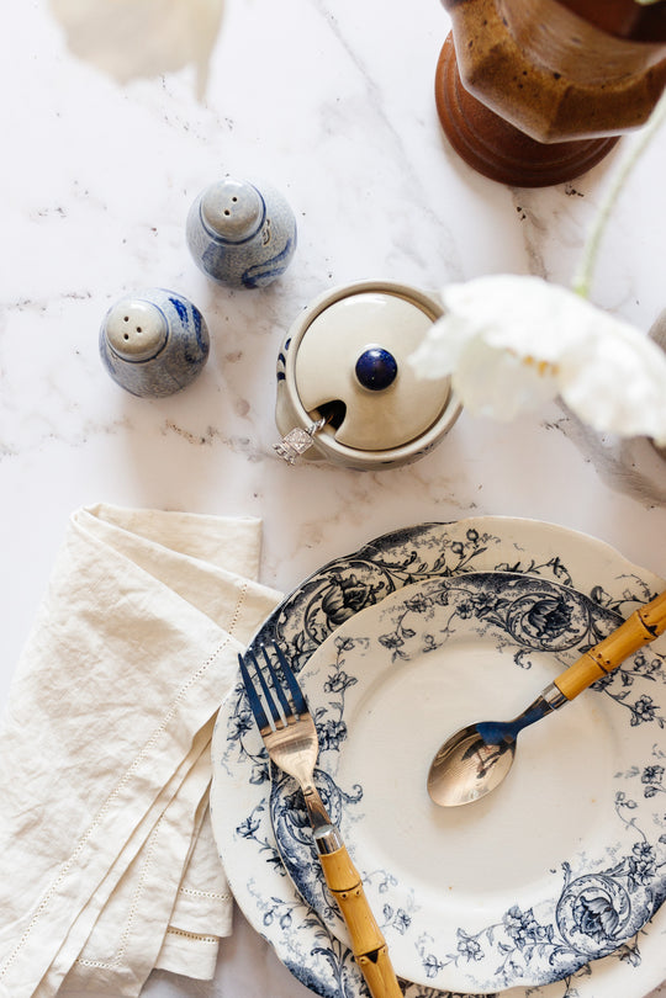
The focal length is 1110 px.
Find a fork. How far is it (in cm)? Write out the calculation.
Pixel: (332, 849)
Edge pixels: (253, 652), (389, 997)
Apparent size = √((389 - 253)² + (997 - 652)²) = 371 px
Physical size ≈ 19.0 cm
Depth = focal length × physical size / apparent size = 1110 × 19.0 / 371 = 56.8 cm
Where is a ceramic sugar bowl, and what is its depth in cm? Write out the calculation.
Pixel: (361, 380)
Edge pixels: (347, 466), (379, 281)
Apparent size = √((379 - 347)² + (466 - 281)²) = 188 px
Physical size ≈ 9.2 cm
Depth = focal length × physical size / apparent size = 1110 × 9.2 / 188 = 54.3 cm
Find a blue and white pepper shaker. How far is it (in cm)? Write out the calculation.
Pixel: (241, 233)
Edge pixels: (197, 197), (285, 269)
Apparent size = √((285 - 197)² + (269 - 197)²) = 114 px
Physical size ≈ 5.6 cm
Depth = focal length × physical size / apparent size = 1110 × 5.6 / 114 = 54.5 cm
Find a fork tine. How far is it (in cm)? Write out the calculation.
Pixel: (291, 681)
Edge pixels: (276, 645), (305, 712)
Apparent size = √((305 - 276)² + (712 - 645)²) = 73 px
Physical size ≈ 3.8 cm
Depth = focal length × physical size / apparent size = 1110 × 3.8 / 73 = 57.8 cm
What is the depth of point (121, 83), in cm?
60.4
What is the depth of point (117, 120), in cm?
60.5
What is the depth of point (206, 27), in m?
0.60
